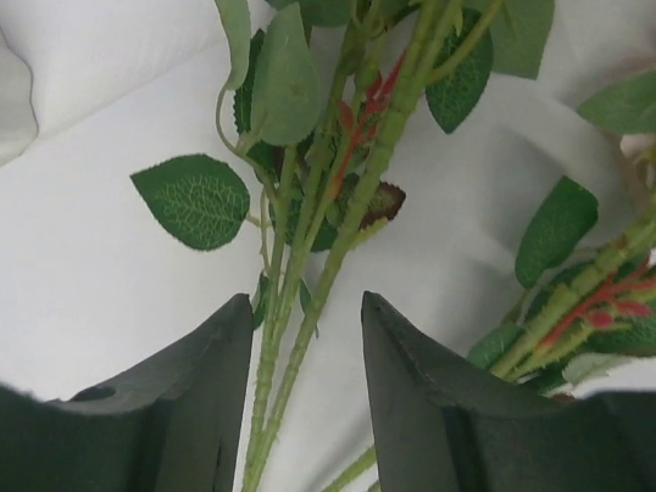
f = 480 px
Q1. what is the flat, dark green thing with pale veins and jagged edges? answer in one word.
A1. leaf

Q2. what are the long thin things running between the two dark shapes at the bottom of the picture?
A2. green plant stems

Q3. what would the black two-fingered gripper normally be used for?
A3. it's used for grabbing and holding things.

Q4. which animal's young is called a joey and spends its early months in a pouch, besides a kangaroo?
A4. a koala's baby is also called a joey and grows in its mother's pouch.

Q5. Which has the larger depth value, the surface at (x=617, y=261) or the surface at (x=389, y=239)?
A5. the surface at (x=389, y=239)

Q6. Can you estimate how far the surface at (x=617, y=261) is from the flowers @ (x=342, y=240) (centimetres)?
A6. 8.4 centimetres

